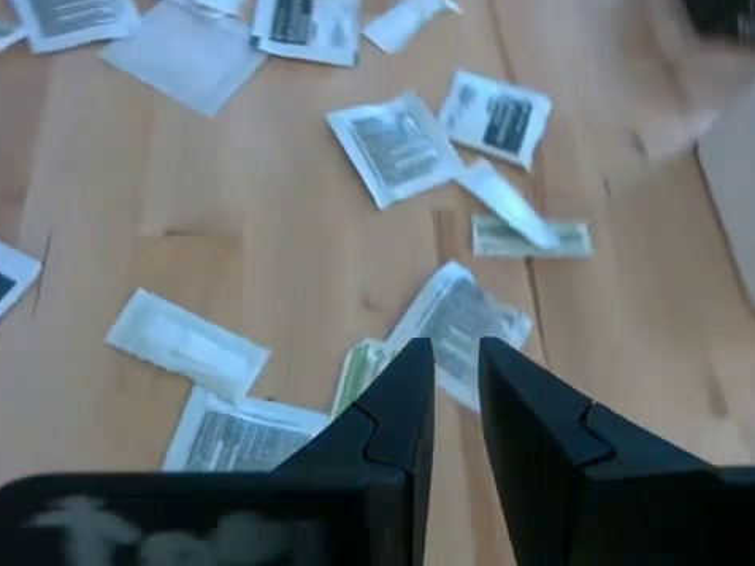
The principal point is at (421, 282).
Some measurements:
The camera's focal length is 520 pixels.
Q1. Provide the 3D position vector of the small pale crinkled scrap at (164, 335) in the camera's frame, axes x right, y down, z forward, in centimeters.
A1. -10.1, 2.4, 20.7

